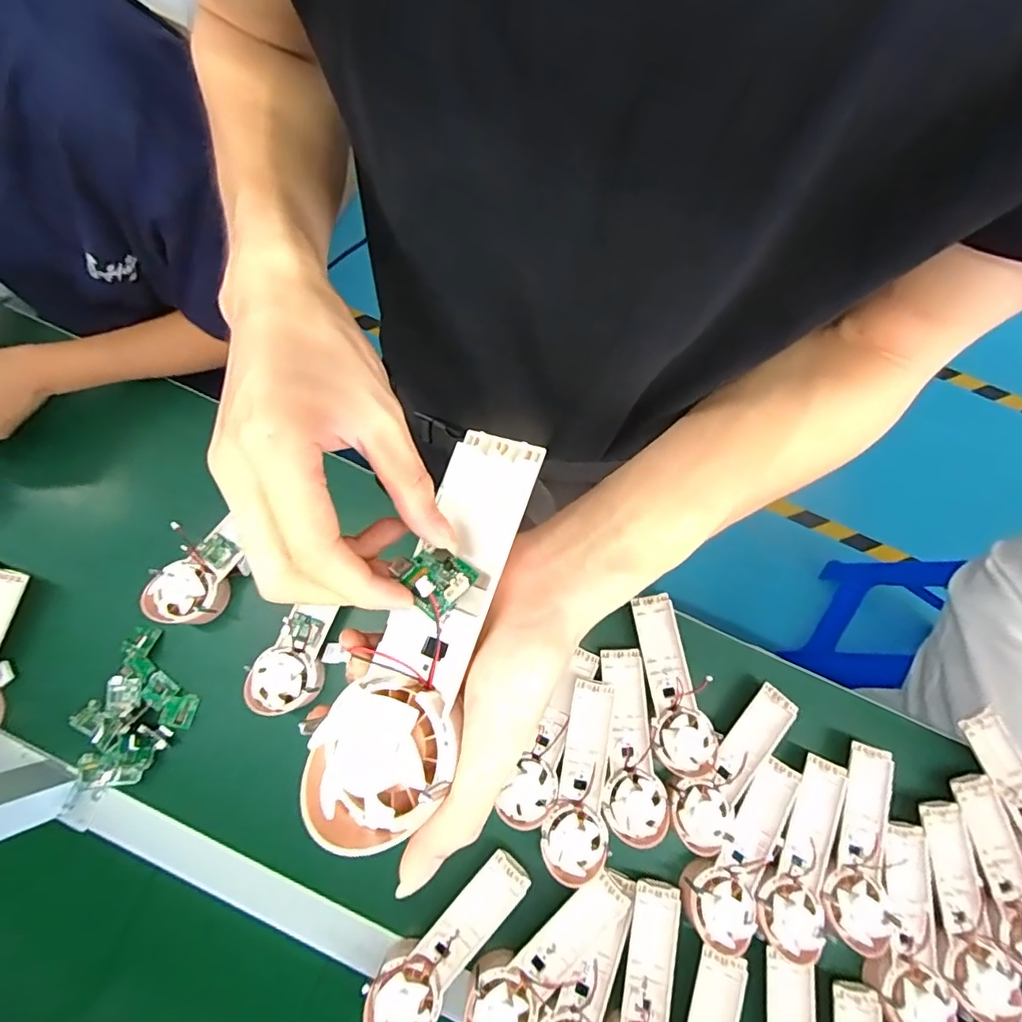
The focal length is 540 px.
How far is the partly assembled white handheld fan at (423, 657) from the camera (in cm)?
22.9
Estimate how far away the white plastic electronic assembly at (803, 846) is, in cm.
51.5
